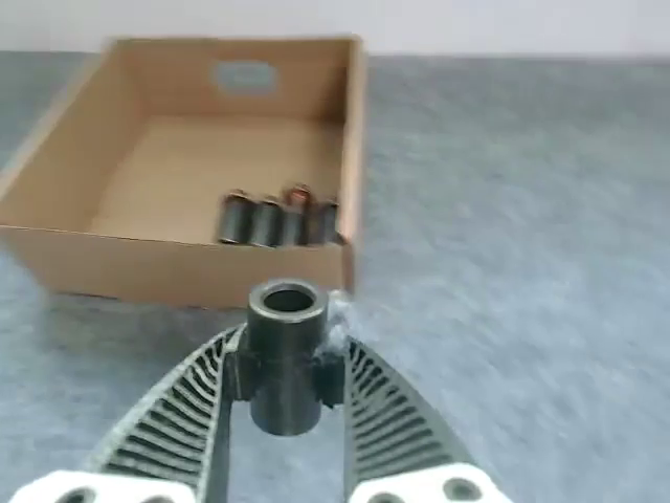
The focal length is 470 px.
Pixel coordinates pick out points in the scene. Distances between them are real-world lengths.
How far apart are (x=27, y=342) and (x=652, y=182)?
40.3 centimetres

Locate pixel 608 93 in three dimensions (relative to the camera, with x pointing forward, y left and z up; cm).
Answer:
(39.5, -23.3, 12.6)

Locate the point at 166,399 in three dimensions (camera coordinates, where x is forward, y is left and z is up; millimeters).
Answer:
(96, 32, -31)

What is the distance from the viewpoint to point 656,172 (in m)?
0.33

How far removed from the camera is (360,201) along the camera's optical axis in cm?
32.6

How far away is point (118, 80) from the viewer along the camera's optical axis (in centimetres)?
34.8

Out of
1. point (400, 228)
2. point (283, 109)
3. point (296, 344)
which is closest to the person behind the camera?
point (296, 344)

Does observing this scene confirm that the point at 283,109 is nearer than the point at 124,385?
No

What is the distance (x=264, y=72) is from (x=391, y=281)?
0.24m

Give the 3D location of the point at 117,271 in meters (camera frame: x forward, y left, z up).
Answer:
(0.259, 0.114, -0.014)

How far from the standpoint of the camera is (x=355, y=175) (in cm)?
24.1

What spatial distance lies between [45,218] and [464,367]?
249 millimetres

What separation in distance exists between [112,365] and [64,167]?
0.13 metres

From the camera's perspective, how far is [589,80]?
409 millimetres

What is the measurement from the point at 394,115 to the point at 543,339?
0.22 meters

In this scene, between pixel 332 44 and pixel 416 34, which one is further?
pixel 416 34

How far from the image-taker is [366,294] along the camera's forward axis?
0.27 m

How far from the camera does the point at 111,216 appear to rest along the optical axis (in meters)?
0.33

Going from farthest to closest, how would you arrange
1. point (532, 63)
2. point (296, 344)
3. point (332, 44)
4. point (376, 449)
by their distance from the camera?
point (532, 63)
point (332, 44)
point (296, 344)
point (376, 449)

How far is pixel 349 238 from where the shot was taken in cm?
21.7

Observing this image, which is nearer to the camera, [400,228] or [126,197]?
[400,228]

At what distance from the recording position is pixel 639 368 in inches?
9.32

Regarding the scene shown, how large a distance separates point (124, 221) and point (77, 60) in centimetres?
26.2
